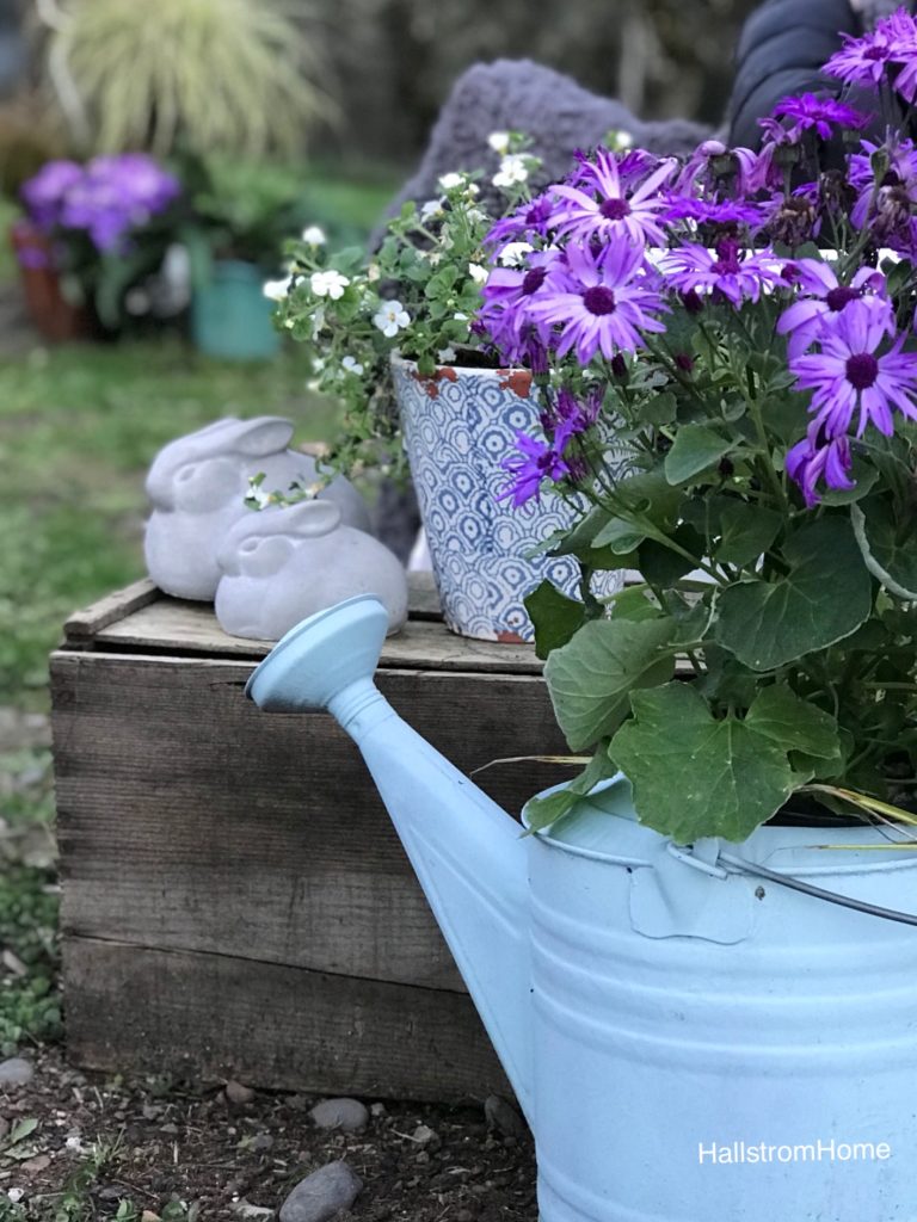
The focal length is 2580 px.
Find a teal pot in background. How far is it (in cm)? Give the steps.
Location: (234, 313)
Endpoints: (219, 259), (246, 359)
Size in the image = √((246 − 219)² + (359 − 259)²) = 104 px
Physical size ≈ 16.3 cm
Distance = focal length × physical size / size in the image = 2580 × 16.3 / 104 = 404.4 cm
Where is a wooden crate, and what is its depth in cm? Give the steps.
Location: (264, 857)
Endpoints: (147, 581), (367, 1091)
Size in the image = √((367 − 147)² + (1091 − 581)²) = 555 px
Physical size ≈ 33.1 cm
Distance = focal length × physical size / size in the image = 2580 × 33.1 / 555 = 153.9 cm
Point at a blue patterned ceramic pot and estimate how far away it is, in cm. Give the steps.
Location: (468, 493)
Endpoints: (447, 365), (519, 642)
Size in the image = √((519 − 447)² + (642 − 365)²) = 286 px
Physical size ≈ 16.3 cm
Distance = focal length × physical size / size in the image = 2580 × 16.3 / 286 = 147.0 cm
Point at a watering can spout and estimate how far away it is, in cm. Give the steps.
Location: (422, 815)
Endpoints: (312, 617), (528, 1116)
Size in the image = √((528 − 312)² + (1116 − 617)²) = 544 px
Physical size ≈ 27.7 cm
Distance = focal length × physical size / size in the image = 2580 × 27.7 / 544 = 131.4 cm
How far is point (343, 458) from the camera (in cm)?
154.5
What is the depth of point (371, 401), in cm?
156.2
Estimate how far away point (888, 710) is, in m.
1.259
